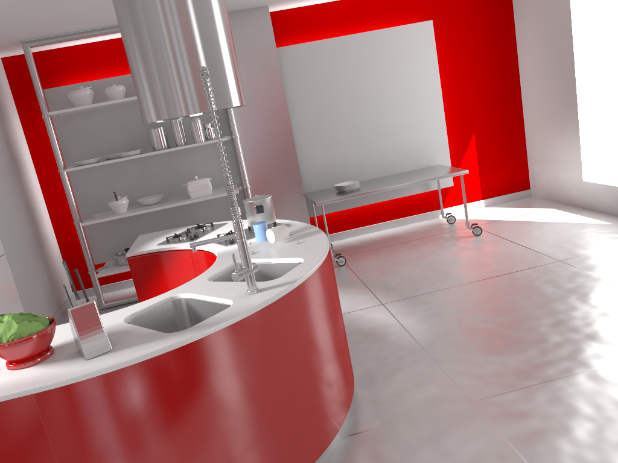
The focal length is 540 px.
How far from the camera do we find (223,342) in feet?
6.37

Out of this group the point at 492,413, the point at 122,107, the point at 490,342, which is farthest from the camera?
the point at 122,107

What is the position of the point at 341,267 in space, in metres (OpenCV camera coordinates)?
(0.31, 0.36, 5.22)

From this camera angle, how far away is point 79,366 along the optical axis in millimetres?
1790

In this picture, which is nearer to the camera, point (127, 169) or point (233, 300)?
point (233, 300)

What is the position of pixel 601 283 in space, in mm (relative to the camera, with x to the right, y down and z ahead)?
(2049, 366, 3750)

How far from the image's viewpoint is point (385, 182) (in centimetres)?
544

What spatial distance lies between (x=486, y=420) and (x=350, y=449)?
2.14ft

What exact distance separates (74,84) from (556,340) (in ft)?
15.6

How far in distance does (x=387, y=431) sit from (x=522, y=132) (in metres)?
4.89

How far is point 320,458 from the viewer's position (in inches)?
95.0

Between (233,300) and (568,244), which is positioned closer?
(233,300)

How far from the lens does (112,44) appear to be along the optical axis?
5.47 metres

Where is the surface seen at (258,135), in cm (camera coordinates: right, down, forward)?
(-52, -99, 553)

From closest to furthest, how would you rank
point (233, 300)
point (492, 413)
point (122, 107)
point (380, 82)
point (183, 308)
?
1. point (233, 300)
2. point (183, 308)
3. point (492, 413)
4. point (122, 107)
5. point (380, 82)

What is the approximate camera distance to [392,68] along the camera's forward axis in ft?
18.7

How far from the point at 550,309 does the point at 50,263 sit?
463 cm

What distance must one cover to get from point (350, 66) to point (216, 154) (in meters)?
1.67

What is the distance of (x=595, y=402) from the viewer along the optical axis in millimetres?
2496

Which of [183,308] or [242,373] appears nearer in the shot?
[242,373]

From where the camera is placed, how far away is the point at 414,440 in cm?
248

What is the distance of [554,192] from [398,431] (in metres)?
4.46

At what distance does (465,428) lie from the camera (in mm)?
2492
